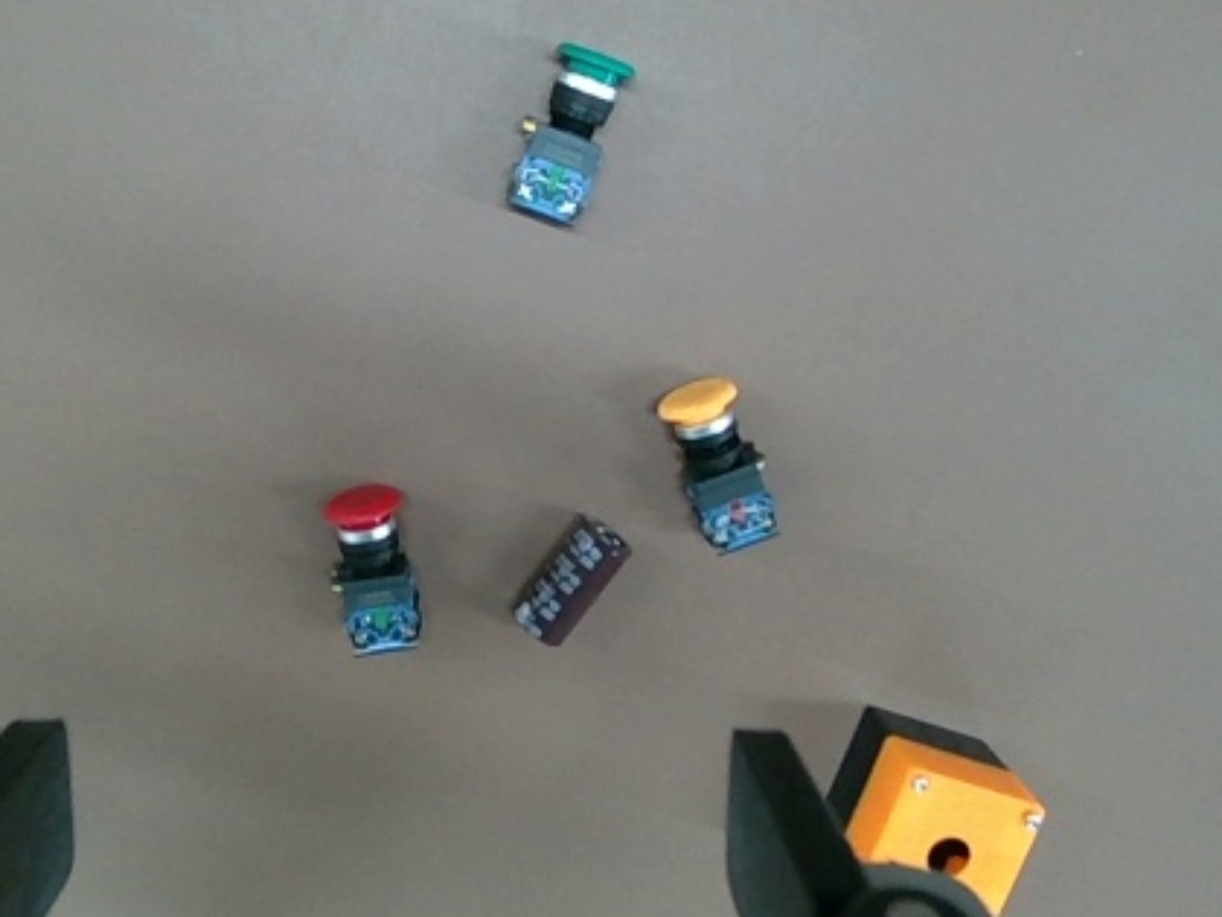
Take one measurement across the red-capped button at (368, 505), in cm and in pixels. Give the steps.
Real size ≈ 3.8 cm
Edge pixels: (328, 516), (404, 497)
Apparent size = √((404 − 328)² + (516 − 497)²) = 78 px
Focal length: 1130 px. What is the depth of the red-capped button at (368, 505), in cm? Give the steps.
Depth = focal length × real size ÷ apparent size = 1130 × 3.8 ÷ 78 = 55.1 cm
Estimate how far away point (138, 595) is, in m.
0.575
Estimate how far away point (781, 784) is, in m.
0.130
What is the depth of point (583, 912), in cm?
60.6
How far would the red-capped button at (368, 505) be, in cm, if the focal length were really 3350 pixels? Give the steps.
Depth = focal length × real size ÷ apparent size = 3350 × 3.8 ÷ 78 = 163.2 cm
